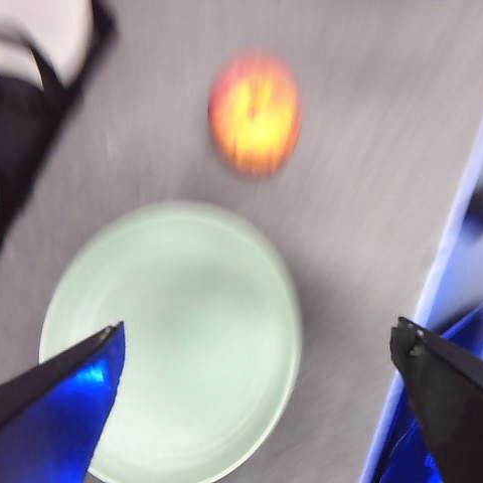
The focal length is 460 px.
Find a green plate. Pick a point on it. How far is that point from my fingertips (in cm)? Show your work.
Where the fingertips would meet: at (260, 334), depth ≈ 13.3 cm
Green plate: at (198, 287), depth ≈ 36.5 cm
Ahead = object depth - fingertip depth = 36.5 - 13.3 = 23.2 cm
Right of the fingertips ≈ -5.0 cm
Down from the fingertips ≈ 0.9 cm
Distance = √(ahead² + right² + down²) = √(23.2² + (-5.0)² + 0.9²) = 23.7 cm
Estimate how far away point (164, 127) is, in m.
0.413
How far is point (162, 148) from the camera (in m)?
0.408
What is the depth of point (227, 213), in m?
0.377
